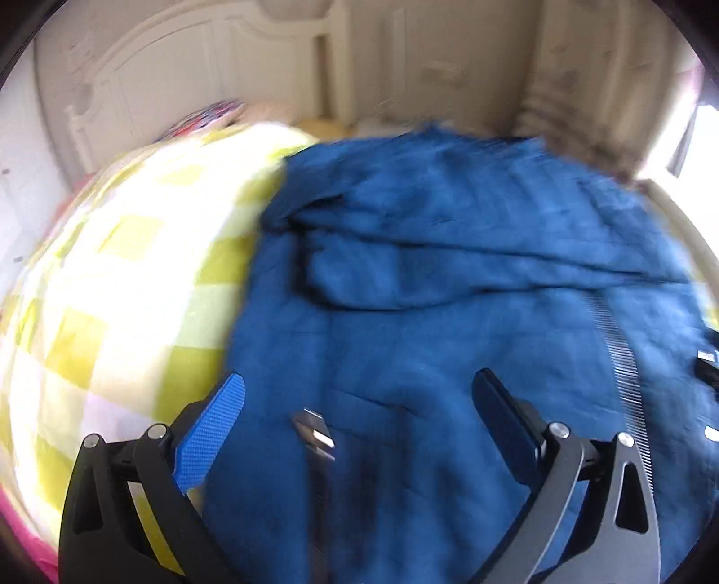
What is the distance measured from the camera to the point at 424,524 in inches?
3.37

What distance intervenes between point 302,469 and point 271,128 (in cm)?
41.3

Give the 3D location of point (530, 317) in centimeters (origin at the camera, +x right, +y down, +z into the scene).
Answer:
(10.3, 1.3, 14.4)

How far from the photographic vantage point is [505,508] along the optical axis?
0.270 feet

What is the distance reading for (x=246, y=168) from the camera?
29.5cm

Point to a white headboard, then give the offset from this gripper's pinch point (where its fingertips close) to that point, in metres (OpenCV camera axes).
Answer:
(180,103), offset (-0.704, -0.795, 0.593)

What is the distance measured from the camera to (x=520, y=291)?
157 millimetres

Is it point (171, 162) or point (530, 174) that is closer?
point (530, 174)

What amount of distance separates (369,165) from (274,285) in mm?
106

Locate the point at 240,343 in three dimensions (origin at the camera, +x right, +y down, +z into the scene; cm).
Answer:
(-6.4, 2.6, 14.0)

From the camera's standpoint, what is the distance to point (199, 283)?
19.4 centimetres

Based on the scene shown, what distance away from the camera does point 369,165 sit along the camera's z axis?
0.184 m

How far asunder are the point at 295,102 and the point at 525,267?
990 millimetres

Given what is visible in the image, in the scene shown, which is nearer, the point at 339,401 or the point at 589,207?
the point at 339,401

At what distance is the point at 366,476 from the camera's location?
103mm

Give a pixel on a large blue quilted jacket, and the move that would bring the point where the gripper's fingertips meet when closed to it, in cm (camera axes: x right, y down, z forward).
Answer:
(450, 288), offset (5.2, -4.0, 2.2)

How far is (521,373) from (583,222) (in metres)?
0.141

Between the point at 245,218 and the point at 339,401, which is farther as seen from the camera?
the point at 245,218

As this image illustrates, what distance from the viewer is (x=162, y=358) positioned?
0.501 ft

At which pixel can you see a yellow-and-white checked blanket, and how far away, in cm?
(126, 288), 16.0 cm
